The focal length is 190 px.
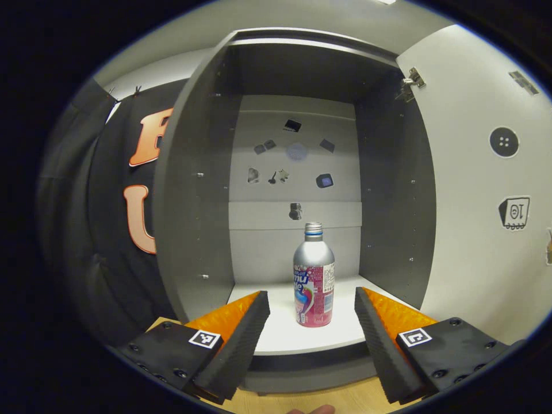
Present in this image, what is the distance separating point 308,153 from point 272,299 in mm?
440

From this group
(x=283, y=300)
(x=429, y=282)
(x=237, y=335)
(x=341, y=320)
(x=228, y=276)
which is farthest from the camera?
(x=228, y=276)

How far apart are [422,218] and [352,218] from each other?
0.242 meters

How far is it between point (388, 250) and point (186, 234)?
38.8 centimetres

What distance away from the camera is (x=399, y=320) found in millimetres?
75

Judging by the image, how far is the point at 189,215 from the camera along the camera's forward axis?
23.5 centimetres

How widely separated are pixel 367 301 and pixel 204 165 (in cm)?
30.2

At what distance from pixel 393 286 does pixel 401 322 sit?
0.311 metres

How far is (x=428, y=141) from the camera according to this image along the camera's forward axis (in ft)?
0.709

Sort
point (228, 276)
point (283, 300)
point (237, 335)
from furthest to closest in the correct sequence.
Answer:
point (228, 276) → point (283, 300) → point (237, 335)

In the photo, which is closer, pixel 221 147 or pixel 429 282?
pixel 429 282

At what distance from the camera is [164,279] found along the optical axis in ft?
0.525

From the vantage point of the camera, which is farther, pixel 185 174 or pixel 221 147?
pixel 221 147

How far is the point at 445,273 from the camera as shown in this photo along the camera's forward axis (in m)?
0.167

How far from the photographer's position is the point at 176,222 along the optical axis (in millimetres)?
196

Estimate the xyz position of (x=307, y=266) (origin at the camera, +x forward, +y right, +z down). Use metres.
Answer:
(0.246, 0.041, 0.095)

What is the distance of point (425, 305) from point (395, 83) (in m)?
0.529

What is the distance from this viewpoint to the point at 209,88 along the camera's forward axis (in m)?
0.222

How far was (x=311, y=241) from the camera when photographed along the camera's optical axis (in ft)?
0.866

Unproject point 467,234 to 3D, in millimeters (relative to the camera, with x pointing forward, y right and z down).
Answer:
(139, 242, 41)

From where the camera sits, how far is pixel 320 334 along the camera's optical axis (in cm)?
22.5

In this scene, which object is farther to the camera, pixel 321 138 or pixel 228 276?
pixel 321 138

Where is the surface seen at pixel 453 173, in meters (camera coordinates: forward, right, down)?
(0.166, 0.245, -0.058)
